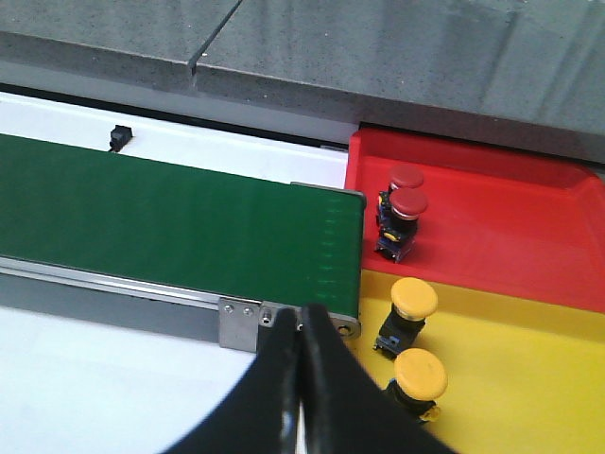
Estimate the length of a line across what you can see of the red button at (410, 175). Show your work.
True size ≈ 3.5 cm
Edge pixels: (389, 175), (423, 175)
Size in the image = 423 - 389 = 34 px
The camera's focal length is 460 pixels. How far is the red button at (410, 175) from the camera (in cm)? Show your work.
Distance = focal length * true size / size in the image = 460 * 3.5 / 34 = 47.4 cm
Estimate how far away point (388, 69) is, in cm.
63.4
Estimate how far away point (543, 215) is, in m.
0.585
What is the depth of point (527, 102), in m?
0.607
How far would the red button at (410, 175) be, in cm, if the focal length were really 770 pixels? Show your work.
Distance = focal length * true size / size in the image = 770 * 3.5 / 34 = 79.3 cm
